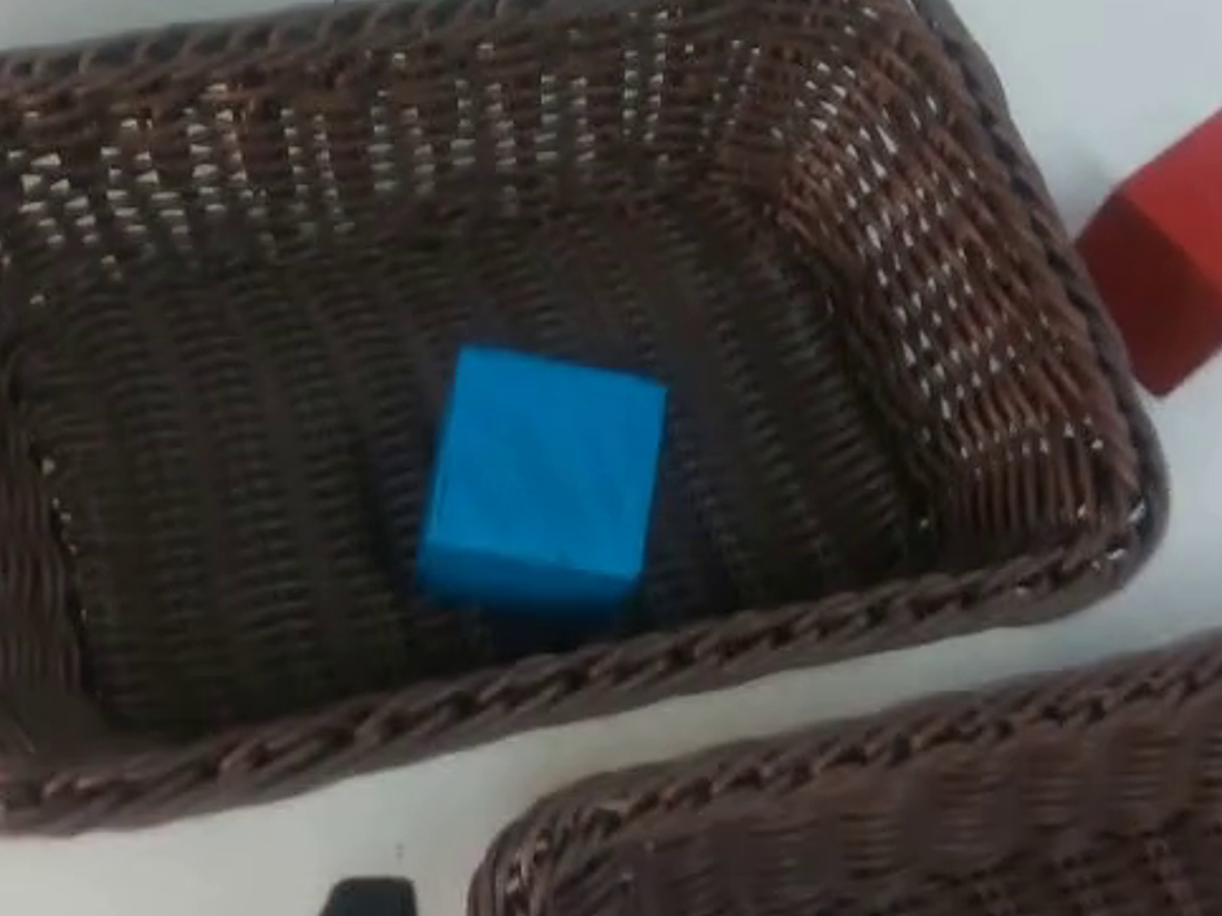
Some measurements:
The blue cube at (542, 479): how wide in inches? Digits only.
1.9
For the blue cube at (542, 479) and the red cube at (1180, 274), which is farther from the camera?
red cube
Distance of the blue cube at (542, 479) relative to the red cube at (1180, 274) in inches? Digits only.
7.7
